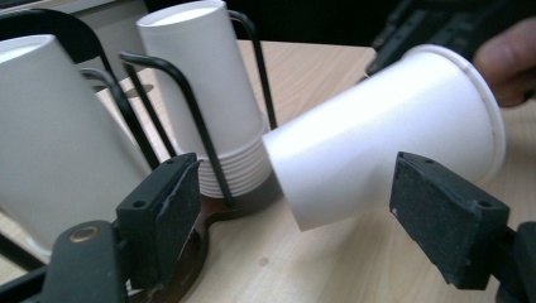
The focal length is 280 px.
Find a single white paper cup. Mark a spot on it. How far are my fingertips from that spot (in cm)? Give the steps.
Where the fingertips would meet: pixel (291, 169), depth ≈ 11.4 cm
Single white paper cup: pixel (381, 140), depth ≈ 11.4 cm
Ahead = object depth − fingertip depth = 11.4 − 11.4 = 0.0 cm
Right of the fingertips ≈ 3.8 cm
Down from the fingertips ≈ -1.2 cm
Straight-line distance = √(ahead² + right² + down²) = √(0.0² + 3.8² + (-1.2)²) = 4.0 cm
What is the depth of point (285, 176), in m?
0.119
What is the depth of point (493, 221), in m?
0.062
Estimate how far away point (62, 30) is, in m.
0.782
